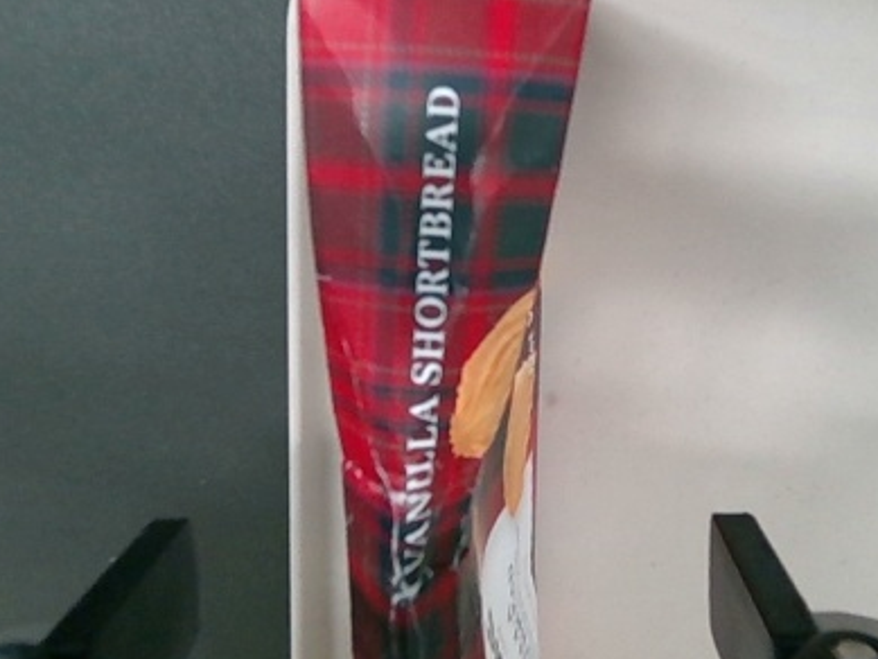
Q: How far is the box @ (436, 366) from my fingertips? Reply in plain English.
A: Measured at the fingertips, my distance to the box @ (436, 366) is 59 millimeters.
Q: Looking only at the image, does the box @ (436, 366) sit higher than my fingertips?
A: Yes.
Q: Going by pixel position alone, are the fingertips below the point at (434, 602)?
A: No.
